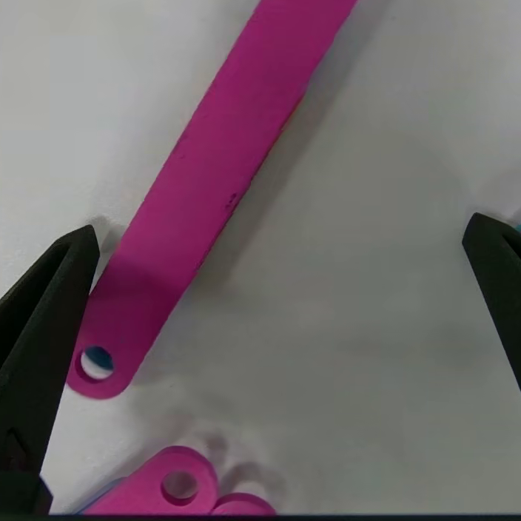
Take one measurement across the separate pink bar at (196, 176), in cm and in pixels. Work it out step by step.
Actual size ≈ 1.9 cm
Edges: (167, 160), (238, 201)
Size in pixels = √((238 − 167)² + (201 − 160)²) = 82 px
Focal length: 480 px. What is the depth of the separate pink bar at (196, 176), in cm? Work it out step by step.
Distance from the camera = focal length × actual size ÷ size in pixels = 480 × 1.9 ÷ 82 = 11.1 cm
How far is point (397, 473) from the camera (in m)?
0.127
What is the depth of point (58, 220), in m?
0.125
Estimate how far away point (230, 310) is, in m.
0.125
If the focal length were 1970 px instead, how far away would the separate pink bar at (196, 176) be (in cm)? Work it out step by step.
Distance from the camera = focal length × actual size ÷ size in pixels = 1970 × 1.9 ÷ 82 = 45.6 cm
